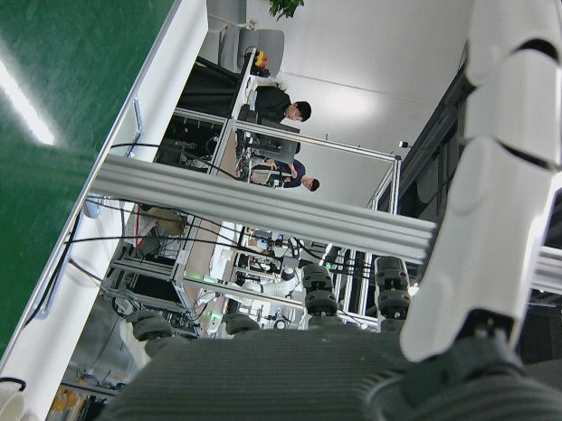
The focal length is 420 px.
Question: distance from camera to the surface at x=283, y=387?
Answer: about 9.3 centimeters

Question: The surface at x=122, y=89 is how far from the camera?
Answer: about 50.2 centimeters

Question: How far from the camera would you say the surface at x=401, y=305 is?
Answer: about 22.7 centimeters

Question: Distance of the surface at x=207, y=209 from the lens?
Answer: about 62.1 centimeters

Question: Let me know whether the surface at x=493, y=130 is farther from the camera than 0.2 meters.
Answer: no

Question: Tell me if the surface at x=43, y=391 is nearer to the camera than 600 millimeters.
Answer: no

